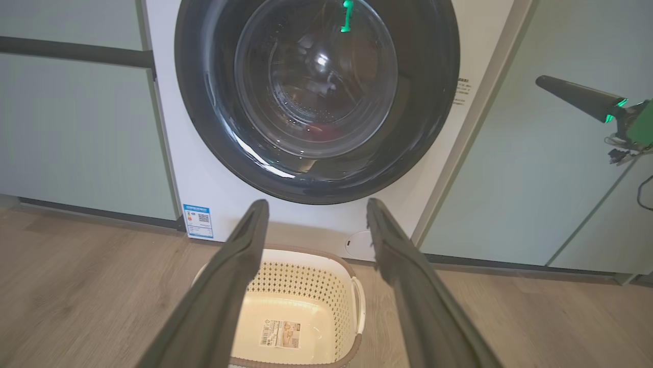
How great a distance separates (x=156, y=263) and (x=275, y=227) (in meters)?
0.343

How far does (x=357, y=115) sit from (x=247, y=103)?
0.227 metres

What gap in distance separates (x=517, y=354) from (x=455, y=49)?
0.711m

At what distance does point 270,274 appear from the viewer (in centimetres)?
59.9

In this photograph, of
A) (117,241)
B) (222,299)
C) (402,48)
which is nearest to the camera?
(222,299)

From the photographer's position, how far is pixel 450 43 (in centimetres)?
35.1

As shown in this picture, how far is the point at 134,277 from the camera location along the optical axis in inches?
24.76

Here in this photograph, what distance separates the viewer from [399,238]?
0.266 feet

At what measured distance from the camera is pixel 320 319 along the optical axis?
586 mm

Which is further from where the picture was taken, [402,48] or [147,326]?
[147,326]

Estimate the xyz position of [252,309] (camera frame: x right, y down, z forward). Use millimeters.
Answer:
(-170, 313, 588)

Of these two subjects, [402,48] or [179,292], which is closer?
[402,48]

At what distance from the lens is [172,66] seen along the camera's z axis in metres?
0.461

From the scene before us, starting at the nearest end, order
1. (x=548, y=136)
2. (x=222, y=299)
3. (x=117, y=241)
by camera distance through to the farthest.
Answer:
(x=222, y=299), (x=548, y=136), (x=117, y=241)

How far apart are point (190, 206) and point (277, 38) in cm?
46.6

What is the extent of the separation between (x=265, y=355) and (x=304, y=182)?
14.30 inches

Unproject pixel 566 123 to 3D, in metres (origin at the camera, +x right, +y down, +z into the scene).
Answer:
(0.500, -0.112, 0.496)

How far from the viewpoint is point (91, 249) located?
0.694 metres

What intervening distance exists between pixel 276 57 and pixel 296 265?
17.68 inches

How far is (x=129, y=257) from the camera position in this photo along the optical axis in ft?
2.239

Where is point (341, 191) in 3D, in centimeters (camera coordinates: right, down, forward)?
(3.6, 3.1, 54.0)

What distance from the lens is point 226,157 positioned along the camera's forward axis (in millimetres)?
529

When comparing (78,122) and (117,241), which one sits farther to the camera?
(117,241)
